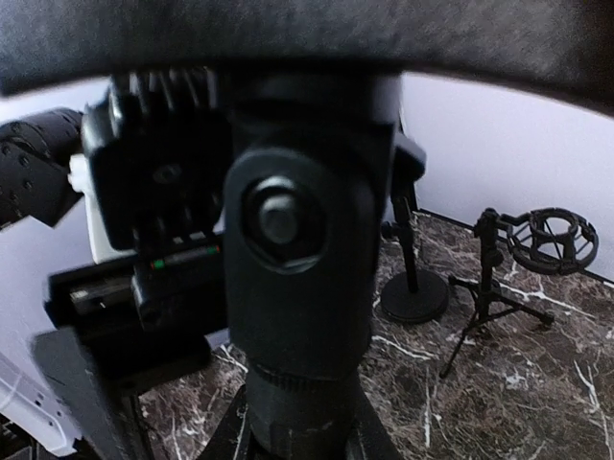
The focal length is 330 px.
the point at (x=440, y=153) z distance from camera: 615 millimeters.
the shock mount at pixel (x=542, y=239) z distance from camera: 249 millimeters.
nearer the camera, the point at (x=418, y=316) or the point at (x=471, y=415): The point at (x=471, y=415).
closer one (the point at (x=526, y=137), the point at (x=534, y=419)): The point at (x=534, y=419).
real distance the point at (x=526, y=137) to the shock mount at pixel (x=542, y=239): 280 millimeters.
